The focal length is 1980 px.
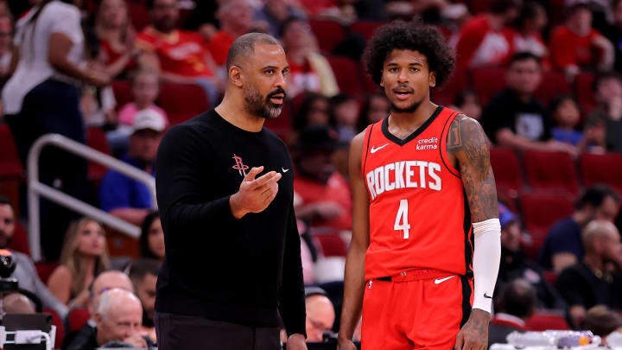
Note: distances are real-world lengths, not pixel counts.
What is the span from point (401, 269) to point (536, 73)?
14258 mm

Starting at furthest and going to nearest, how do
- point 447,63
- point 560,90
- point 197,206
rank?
1. point 560,90
2. point 447,63
3. point 197,206

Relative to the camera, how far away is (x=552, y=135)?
2230cm

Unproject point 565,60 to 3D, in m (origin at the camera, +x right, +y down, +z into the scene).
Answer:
(3.36, -1.51, 26.19)

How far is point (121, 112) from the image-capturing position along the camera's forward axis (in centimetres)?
1766

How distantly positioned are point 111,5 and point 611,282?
5.13 metres

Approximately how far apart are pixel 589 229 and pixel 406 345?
364 inches

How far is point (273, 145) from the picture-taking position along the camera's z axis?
298 inches

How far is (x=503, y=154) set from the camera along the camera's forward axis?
2047 cm

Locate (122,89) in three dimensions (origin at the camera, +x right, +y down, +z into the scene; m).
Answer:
(-1.77, -0.80, 18.58)

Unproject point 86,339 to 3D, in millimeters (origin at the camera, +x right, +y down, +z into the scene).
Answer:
(-1207, 884, 10672)

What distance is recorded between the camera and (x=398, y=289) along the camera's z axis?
760cm

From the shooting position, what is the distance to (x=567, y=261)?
17672 mm

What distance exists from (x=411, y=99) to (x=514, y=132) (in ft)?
44.9

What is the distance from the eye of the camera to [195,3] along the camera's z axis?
21.8 metres

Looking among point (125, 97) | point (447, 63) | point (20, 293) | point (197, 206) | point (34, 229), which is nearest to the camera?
point (197, 206)

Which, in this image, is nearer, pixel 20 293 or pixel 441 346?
pixel 441 346

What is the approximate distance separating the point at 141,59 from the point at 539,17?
8305mm

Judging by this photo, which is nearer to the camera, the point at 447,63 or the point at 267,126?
the point at 447,63

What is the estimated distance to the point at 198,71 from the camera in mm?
19828

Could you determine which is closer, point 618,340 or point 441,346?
point 441,346

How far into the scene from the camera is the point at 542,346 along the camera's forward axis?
888 centimetres

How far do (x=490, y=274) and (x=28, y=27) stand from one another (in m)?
7.78
